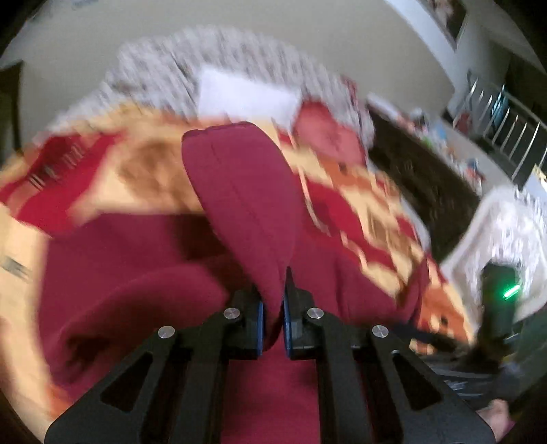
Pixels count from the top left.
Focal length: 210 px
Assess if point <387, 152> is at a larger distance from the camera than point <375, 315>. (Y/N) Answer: Y.
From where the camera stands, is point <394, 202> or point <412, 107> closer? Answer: Point <394, 202>.
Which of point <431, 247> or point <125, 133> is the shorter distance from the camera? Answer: Point <125, 133>.
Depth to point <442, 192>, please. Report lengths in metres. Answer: Around 0.822 m.
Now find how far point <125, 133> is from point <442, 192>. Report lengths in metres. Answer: Around 1.275 m.
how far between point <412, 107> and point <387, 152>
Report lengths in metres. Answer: Around 0.844 m.
